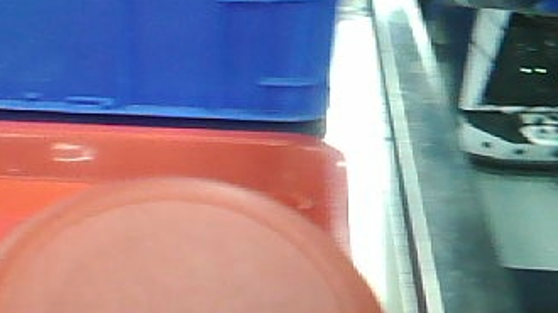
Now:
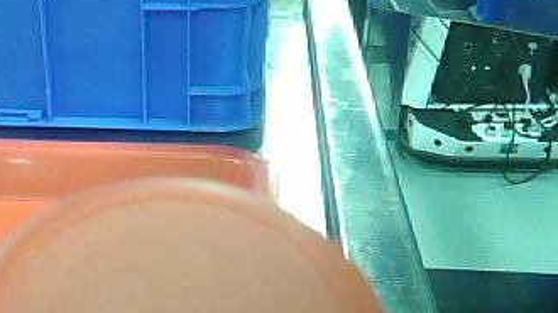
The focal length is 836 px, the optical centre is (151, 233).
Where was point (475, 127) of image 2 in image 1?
[526, 130]
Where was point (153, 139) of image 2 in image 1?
[224, 127]
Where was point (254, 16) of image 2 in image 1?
[327, 9]
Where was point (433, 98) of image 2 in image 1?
[485, 100]
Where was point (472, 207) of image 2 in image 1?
[521, 210]
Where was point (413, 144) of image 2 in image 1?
[462, 145]
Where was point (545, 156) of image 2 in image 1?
out of view
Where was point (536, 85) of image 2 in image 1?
out of view
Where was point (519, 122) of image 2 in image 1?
out of view
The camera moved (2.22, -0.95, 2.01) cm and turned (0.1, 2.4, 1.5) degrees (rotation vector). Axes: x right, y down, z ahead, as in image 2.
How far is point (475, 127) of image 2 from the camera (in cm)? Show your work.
In image 1: (526, 130)
Lens distortion: small
Without the rotation = (526, 130) rotated by (-0.1, -2.4, -1.5) degrees = (482, 124)
Disparity in x = 482 - 475 = 7 px, too small to triangulate
Depth ~ 222.8 cm
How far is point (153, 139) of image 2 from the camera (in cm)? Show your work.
In image 1: (224, 127)
Lens distortion: small
Without the rotation = (224, 127) rotated by (-0.1, -2.4, -1.5) degrees = (186, 127)
Disparity in x = 186 - 153 = 33 px
Pixels from centre = 186 - 151 = 35 px
Depth = (focal length * move right - pixels from centre * move ahead) / disparity = (836 * 2.22 - 35 * 2.01) / 33 = (1855.92 - 70.35) / 33 = 1785.57 / 33 = 54.1 cm
